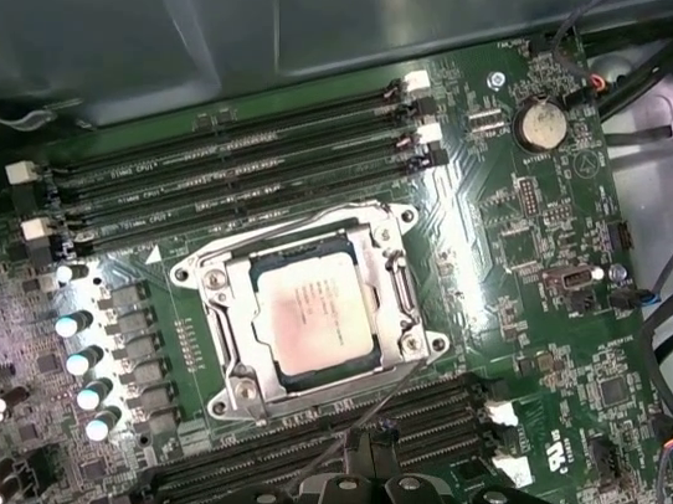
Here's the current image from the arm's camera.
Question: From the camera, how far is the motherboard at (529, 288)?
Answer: ~21.6 centimetres

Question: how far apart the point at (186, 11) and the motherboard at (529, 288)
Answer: ~17.1 centimetres

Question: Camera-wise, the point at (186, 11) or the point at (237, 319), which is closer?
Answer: the point at (186, 11)

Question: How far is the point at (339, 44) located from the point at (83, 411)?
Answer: ~17.2 centimetres

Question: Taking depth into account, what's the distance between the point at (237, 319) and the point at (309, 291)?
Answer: ~3.1 centimetres

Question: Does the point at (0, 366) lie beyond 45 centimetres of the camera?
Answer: no

